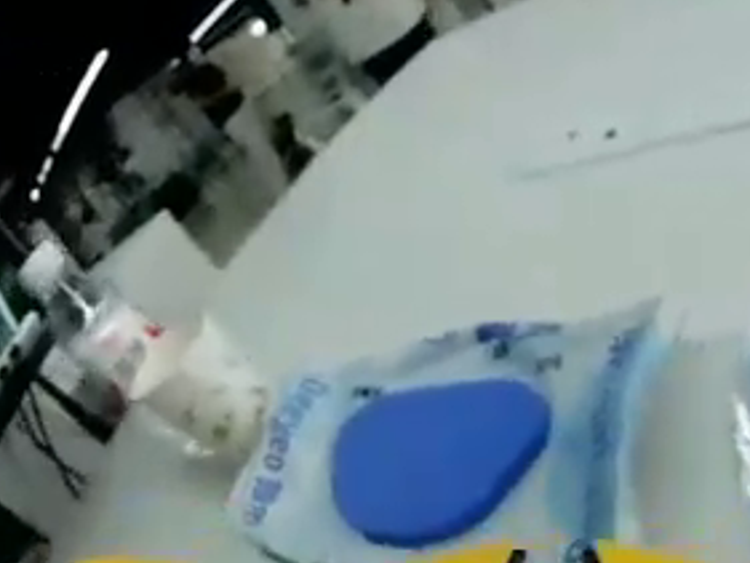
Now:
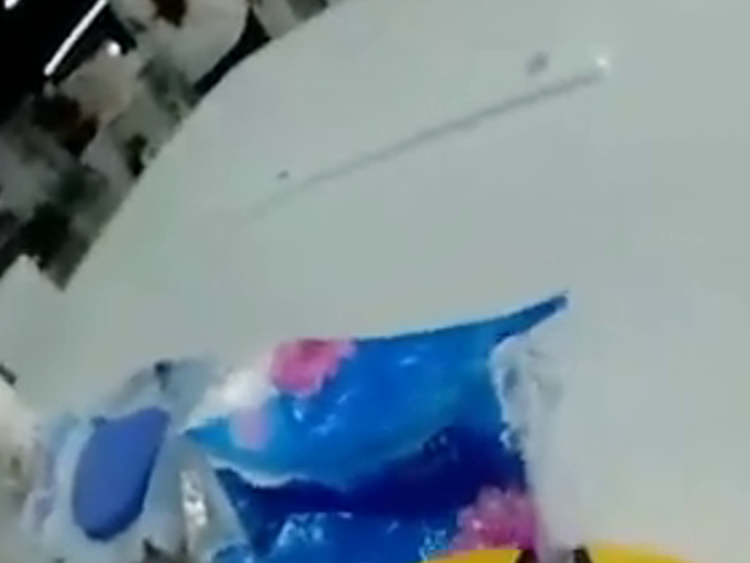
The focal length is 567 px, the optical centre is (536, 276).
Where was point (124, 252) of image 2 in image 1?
[337, 206]
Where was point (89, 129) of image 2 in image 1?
[233, 100]
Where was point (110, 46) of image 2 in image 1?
[255, 24]
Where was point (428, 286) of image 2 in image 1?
out of view
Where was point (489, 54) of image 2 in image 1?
out of view
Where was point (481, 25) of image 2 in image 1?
out of view
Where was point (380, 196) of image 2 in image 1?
out of view
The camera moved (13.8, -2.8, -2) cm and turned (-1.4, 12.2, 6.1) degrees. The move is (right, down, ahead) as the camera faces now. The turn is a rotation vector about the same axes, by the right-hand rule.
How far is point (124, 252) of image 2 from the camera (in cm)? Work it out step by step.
In image 1: (337, 206)
Lens distortion: too large to triangulate
Depth by eye ≈ 50.1 cm
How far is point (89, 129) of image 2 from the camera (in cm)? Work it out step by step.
In image 1: (233, 100)
Lens distortion: too large to triangulate
Depth by eye ≈ 294.5 cm
